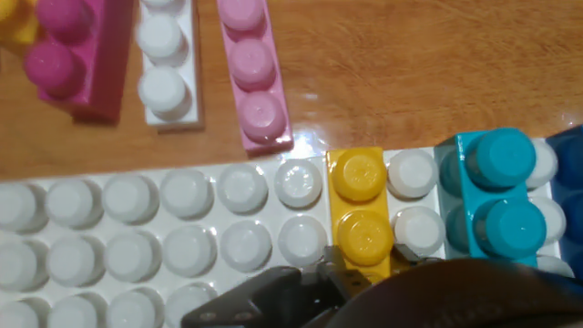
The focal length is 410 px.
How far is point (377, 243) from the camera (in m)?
0.193
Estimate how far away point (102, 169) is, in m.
0.268
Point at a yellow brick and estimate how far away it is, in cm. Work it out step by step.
Location: (357, 169)
Edge pixels: (332, 218), (387, 213)
Size in pixels = √((387 − 332)² + (218 − 213)²) = 55 px
True size ≈ 2.9 cm
Depth = focal length × true size / size in pixels = 410 × 2.9 / 55 = 21.6 cm
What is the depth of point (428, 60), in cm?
27.0
